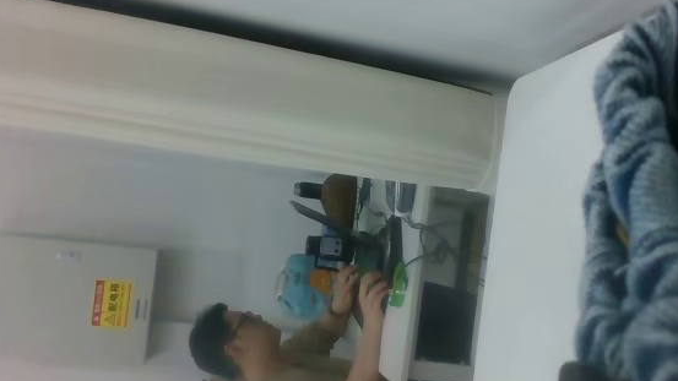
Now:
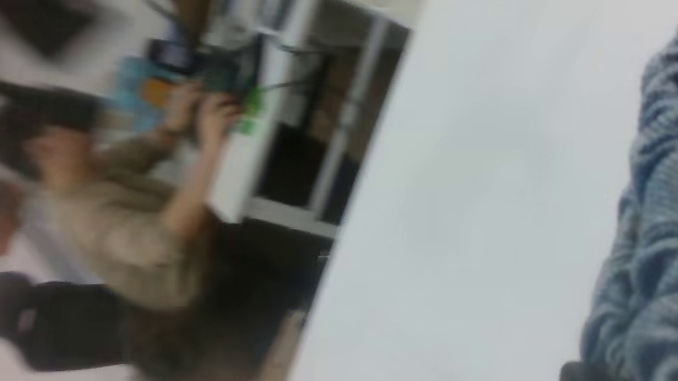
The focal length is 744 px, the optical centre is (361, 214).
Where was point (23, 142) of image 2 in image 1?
[223, 347]
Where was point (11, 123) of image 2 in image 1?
[209, 334]
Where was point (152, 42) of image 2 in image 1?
[310, 239]
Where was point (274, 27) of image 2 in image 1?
[401, 210]
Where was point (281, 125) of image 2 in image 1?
[424, 292]
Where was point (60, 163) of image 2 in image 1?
[253, 360]
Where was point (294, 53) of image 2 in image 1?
[421, 229]
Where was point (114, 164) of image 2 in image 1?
[297, 352]
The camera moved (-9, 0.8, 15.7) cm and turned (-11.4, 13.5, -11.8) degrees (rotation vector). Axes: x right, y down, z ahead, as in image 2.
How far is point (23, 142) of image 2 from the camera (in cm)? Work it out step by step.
Match in image 1: (223, 347)
Lens distortion: small
Without the rotation = (223, 347) rotated by (11.4, -13.5, 11.8) degrees = (22, 151)
Shift in y = 151 - 142 = 9 px, too small to triangulate
Estimated depth ~ 187.5 cm
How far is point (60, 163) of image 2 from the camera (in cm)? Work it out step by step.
Match in image 1: (253, 360)
Lens distortion: small
Without the rotation = (253, 360) rotated by (11.4, -13.5, 11.8) degrees = (54, 170)
Shift in y = 170 - 163 = 7 px, too small to triangulate
Estimated depth ~ 188.5 cm
